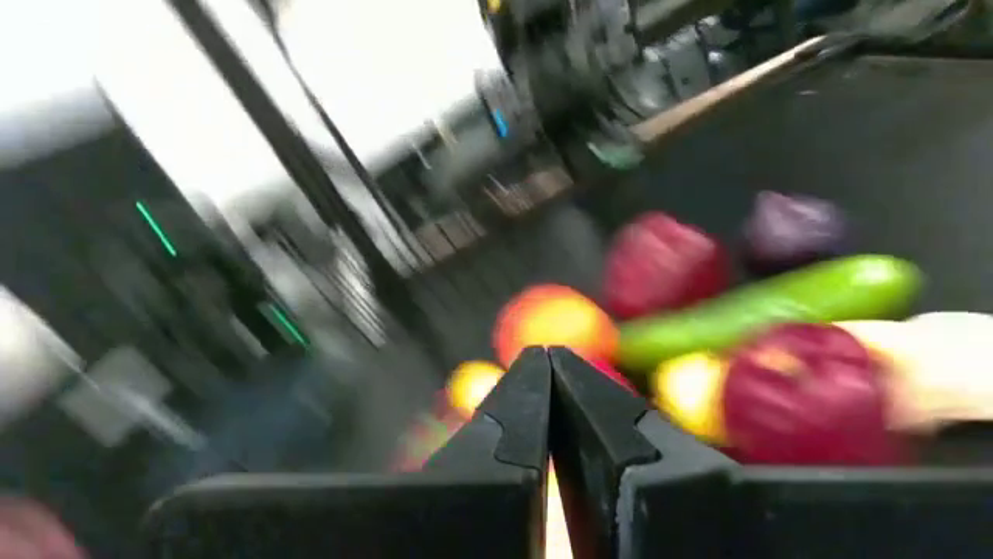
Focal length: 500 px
[request] distance left right from fingers to the cucumber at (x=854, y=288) (millimeters)? Leave out the unit. Use signs: + is right.
[reply] 173
[request] gripper pushed 300 millimetres where it points... still short of the cucumber? Yes or no?
[reply] no
